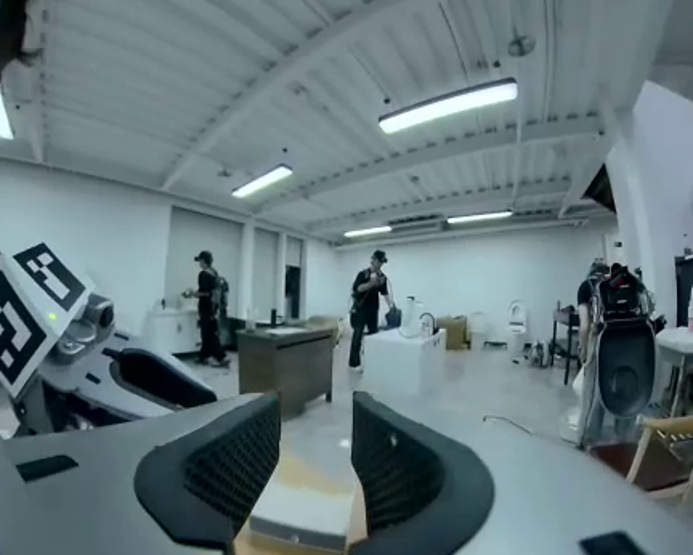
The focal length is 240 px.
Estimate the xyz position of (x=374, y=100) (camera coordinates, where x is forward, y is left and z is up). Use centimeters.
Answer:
(202.8, -30.7, 169.3)

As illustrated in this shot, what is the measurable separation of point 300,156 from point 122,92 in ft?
7.172

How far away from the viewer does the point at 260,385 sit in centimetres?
169.3

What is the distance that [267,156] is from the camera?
290.2 centimetres

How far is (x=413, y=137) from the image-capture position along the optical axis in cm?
262.5

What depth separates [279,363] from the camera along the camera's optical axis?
1678mm

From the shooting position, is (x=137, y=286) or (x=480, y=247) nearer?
(x=137, y=286)

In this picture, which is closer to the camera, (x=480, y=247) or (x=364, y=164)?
(x=364, y=164)

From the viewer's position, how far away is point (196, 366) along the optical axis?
2.909m

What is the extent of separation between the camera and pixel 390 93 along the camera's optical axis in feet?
6.352

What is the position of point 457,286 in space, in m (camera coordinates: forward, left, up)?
(5.238, -2.486, -0.195)

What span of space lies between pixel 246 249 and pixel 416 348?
12.333 ft

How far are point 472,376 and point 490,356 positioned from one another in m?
1.315

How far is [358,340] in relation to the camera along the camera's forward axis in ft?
11.010

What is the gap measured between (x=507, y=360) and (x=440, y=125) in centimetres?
373.7

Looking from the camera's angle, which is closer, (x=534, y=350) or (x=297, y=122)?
(x=297, y=122)

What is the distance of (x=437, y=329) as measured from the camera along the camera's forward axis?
133.18 inches

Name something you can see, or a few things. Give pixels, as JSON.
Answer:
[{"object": "white box", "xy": [303, 509]}]
